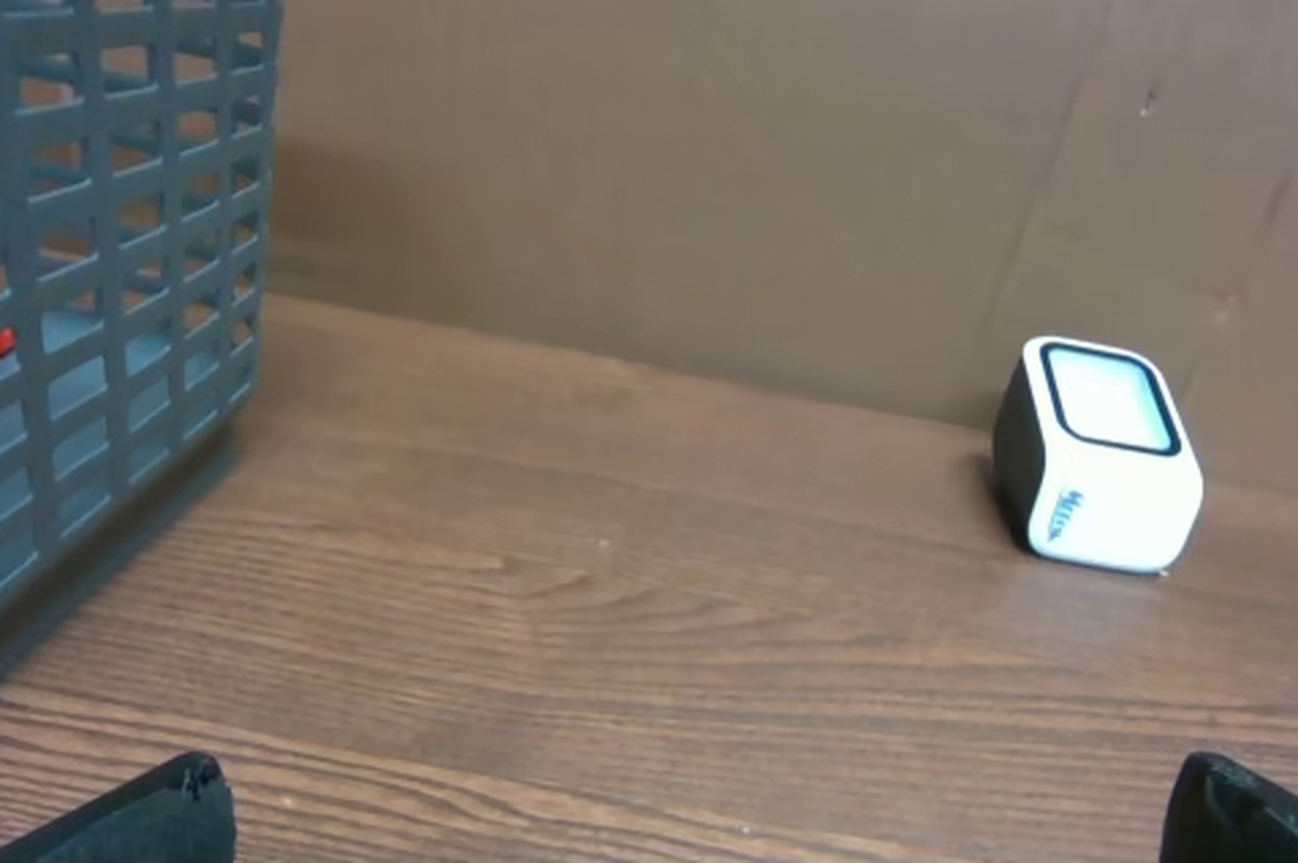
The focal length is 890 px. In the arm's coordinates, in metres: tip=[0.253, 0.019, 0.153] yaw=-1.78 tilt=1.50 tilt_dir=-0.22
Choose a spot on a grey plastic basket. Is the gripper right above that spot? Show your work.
Grey plastic basket: pixel (115, 354)
Spot straight below the gripper: below the picture
Error right in the picture ≈ -0.180 m
Error up in the picture ≈ 0.205 m
Picture right, in the arm's axes = (cos(yaw), sin(yaw)) = (cos(-1.78), sin(-1.78)) = (-0.208, -0.978)
Picture up, in the arm's axes = (-sin(yaw), cos(yaw)) = (0.978, -0.208)
Move = error right * picture right + error up * picture up = -0.180 * (-0.208, -0.978) + 0.205 * (0.978, -0.208) = (0.238, 0.133) m
Goal = tip + move = (0.253, 0.019) + (0.238, 0.133) = (0.491, 0.152) m
Length of the move = sqrt(0.238^2 + 0.133^2) = 0.273 m
Lined up (within 0.02 m)? 0.273 >= 0.02, so no
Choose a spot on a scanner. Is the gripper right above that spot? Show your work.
Scanner: pixel (1098, 457)
Spot straight below the gripper: below the picture
Error right in the picture ≈ 0.241 m
Error up in the picture ≈ 0.348 m
Picture right, in the arm's axes = (cos(yaw), sin(yaw)) = (cos(-1.78), sin(-1.78)) = (-0.208, -0.978)
Picture up, in the arm's axes = (-sin(yaw), cos(yaw)) = (0.978, -0.208)
Move = error right * picture right + error up * picture up = 0.241 * (-0.208, -0.978) + 0.348 * (0.978, -0.208) = (0.290, -0.308) m
Goal = tip + move = (0.253, 0.019) + (0.290, -0.308) = (0.543, -0.289) m
Length of the move = sqrt(0.290^2 + (-0.308)^2) = 0.423 m
Lined up (within 0.02 m)? 0.423 >= 0.02, so no
